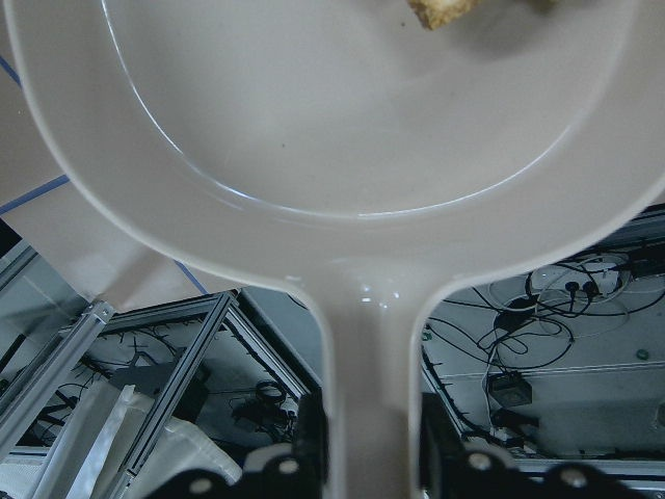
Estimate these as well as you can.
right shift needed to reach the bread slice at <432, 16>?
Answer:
Yes
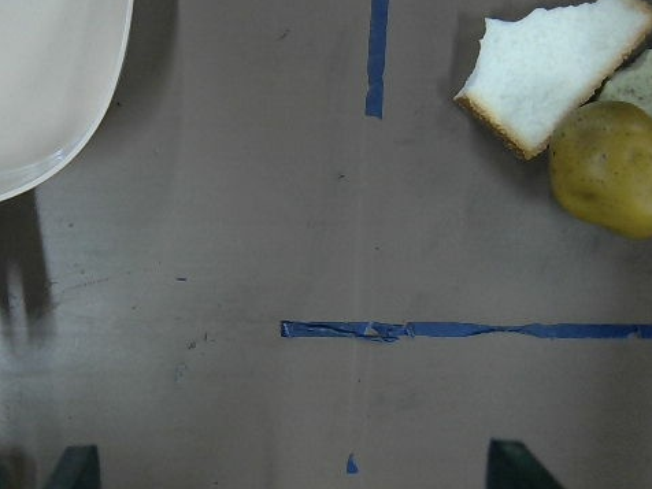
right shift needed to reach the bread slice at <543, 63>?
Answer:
Yes
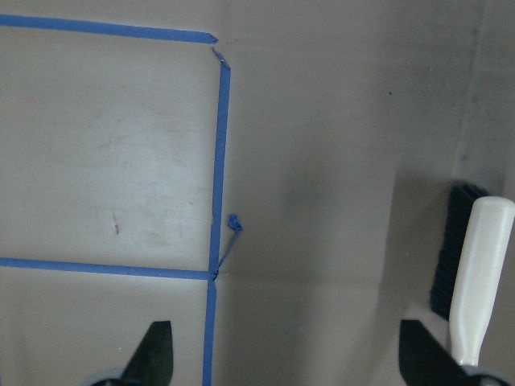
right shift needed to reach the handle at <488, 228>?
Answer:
Yes
